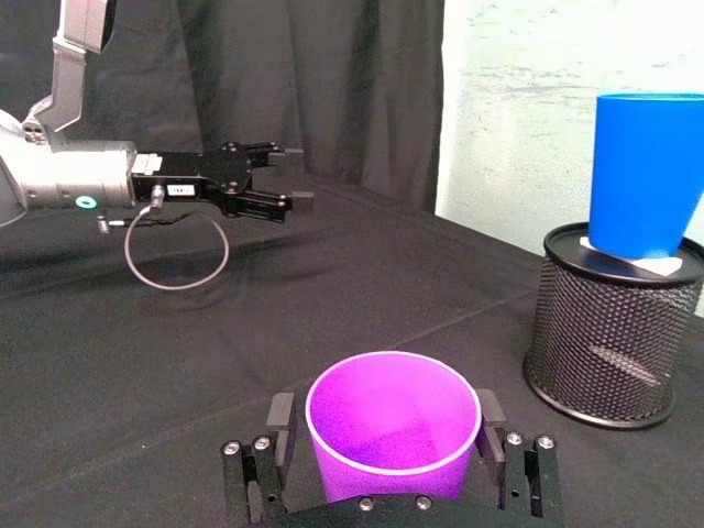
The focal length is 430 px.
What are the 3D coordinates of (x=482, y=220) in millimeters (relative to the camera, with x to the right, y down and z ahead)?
(285, -96, 941)

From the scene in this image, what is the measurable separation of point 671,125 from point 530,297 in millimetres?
226

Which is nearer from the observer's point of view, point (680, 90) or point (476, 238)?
point (476, 238)

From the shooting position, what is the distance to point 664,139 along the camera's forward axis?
7.89 inches

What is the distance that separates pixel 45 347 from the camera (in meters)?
0.34

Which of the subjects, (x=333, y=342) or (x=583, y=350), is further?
(x=333, y=342)

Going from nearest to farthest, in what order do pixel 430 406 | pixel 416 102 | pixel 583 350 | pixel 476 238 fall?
1. pixel 430 406
2. pixel 583 350
3. pixel 476 238
4. pixel 416 102

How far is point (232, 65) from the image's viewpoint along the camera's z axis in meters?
0.76

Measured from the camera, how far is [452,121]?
948mm

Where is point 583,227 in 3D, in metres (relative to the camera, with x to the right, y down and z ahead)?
(0.152, -0.025, 0.282)

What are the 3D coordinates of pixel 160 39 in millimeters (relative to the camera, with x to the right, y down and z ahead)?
(-304, -360, 684)

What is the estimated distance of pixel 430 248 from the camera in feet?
1.70

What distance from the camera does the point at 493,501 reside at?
0.21m

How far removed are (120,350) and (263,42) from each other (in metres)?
0.64

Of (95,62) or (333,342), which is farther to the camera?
(95,62)

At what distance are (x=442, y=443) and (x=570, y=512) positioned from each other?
0.315 feet

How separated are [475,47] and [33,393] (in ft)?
2.92

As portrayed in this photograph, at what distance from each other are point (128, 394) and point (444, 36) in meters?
0.88

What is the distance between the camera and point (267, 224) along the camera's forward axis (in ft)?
1.97

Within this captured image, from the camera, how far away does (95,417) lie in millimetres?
267

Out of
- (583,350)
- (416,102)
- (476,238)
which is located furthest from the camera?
(416,102)

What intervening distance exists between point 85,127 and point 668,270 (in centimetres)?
78.4

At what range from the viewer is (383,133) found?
92.8cm
